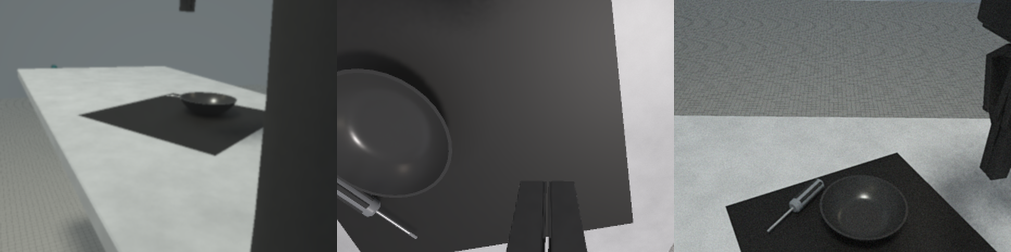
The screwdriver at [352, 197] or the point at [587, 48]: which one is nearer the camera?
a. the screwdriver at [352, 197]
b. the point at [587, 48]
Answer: b
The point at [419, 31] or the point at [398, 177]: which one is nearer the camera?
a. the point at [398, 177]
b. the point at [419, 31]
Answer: b
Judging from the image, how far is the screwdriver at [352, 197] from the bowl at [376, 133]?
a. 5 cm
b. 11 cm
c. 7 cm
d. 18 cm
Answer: c
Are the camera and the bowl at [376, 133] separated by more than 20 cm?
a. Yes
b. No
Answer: a
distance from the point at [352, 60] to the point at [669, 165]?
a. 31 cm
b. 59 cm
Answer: a
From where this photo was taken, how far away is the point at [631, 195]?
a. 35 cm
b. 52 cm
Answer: a
